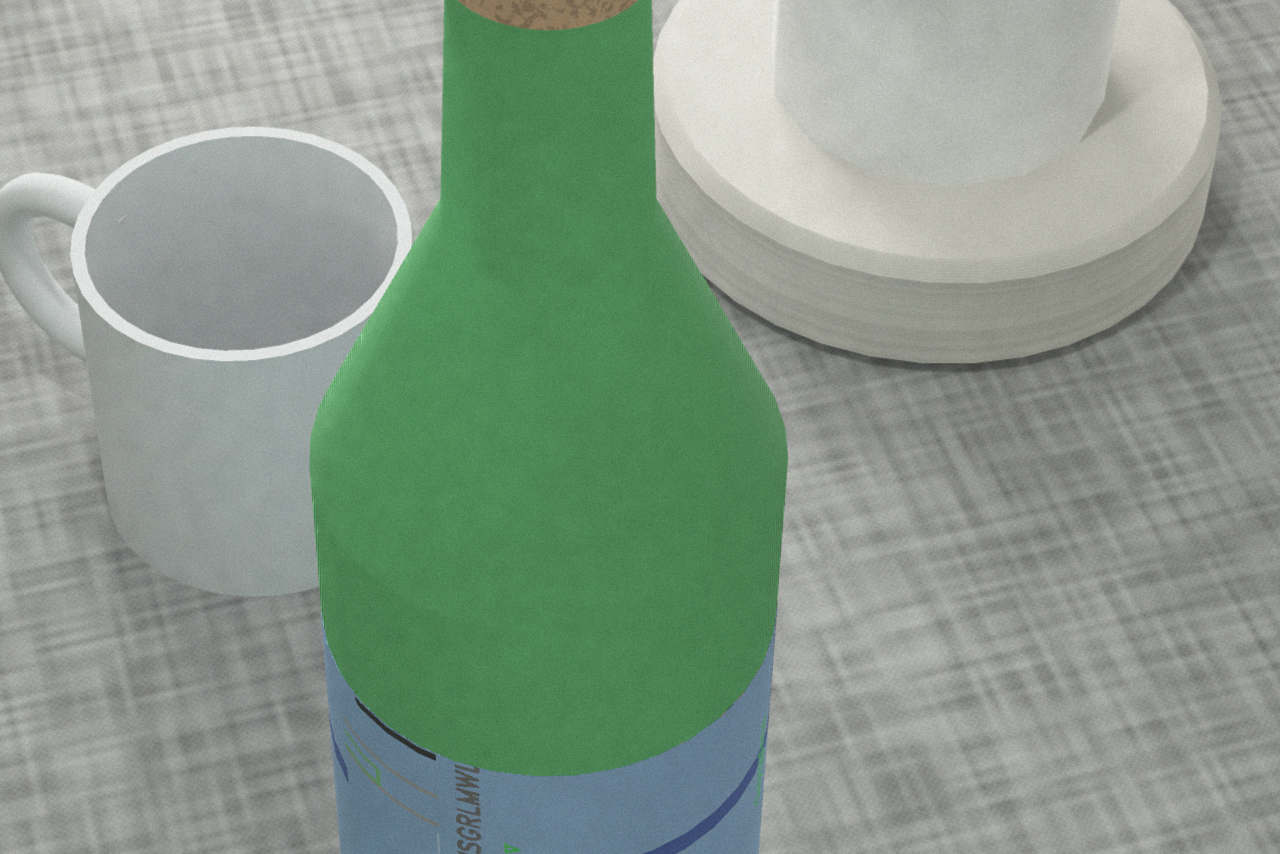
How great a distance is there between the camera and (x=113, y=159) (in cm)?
83.6

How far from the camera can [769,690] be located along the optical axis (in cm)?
54.8

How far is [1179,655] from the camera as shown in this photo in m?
0.729

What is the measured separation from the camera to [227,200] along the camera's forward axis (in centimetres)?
74.2

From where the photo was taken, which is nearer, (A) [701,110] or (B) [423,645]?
(B) [423,645]

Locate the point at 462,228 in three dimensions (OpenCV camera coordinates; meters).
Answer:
(-0.026, -0.029, 0.467)

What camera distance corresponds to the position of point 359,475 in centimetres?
49.6

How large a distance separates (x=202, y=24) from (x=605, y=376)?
16.77 inches

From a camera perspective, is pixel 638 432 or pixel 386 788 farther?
pixel 386 788

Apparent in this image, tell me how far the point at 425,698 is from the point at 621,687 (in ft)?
0.104

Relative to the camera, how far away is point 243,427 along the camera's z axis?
0.696m

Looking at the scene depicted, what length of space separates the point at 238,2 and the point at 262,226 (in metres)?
0.149

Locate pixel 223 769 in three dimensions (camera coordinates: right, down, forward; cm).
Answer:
(-9.0, 7.4, 70.3)

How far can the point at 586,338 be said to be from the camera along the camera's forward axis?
0.472m

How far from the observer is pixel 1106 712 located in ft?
2.355

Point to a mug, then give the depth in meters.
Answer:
(213, 282), 0.759 meters

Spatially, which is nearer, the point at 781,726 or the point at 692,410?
the point at 692,410

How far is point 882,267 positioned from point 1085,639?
0.102 meters
